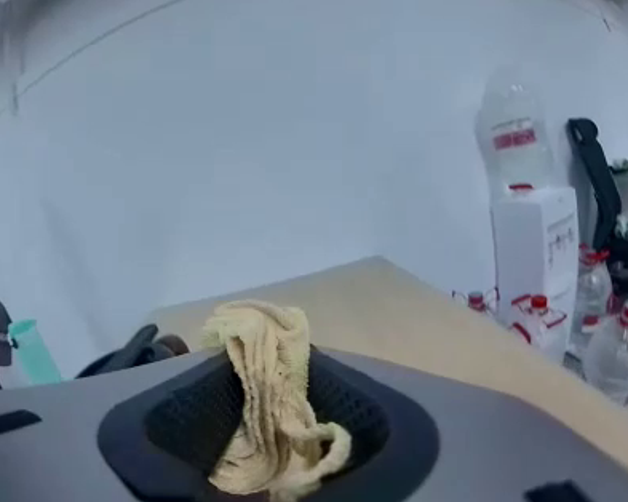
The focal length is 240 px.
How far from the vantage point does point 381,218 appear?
1.060 meters

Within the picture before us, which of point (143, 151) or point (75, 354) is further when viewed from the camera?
point (75, 354)

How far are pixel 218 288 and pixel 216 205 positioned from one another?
0.375 m

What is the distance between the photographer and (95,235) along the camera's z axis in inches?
36.06

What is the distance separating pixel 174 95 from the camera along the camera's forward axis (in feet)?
2.801

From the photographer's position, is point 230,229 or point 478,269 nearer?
point 230,229

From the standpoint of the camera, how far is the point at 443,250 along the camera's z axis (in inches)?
44.33

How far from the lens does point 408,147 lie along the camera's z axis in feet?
3.342

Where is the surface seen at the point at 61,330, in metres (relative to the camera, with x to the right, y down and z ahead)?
(-1.478, 0.534, 0.972)

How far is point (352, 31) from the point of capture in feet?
2.919

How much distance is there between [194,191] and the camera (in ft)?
3.106

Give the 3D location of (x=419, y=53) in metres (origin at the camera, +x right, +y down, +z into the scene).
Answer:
(0.553, -0.930, 0.941)

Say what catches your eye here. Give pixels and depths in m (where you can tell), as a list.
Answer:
- cloth [267, 392]
- kettle [130, 352]: 0.173 m

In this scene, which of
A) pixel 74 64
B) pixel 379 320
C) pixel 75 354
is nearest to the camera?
pixel 379 320

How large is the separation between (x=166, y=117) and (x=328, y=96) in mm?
739

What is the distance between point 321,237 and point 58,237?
4.626 feet

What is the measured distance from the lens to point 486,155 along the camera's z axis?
1054mm

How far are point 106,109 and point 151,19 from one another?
1.791ft
